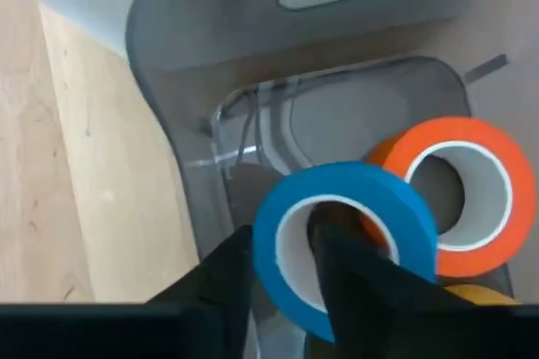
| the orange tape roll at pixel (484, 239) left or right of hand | right |
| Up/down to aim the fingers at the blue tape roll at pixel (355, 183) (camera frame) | up |
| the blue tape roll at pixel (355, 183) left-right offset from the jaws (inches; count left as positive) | -1 |
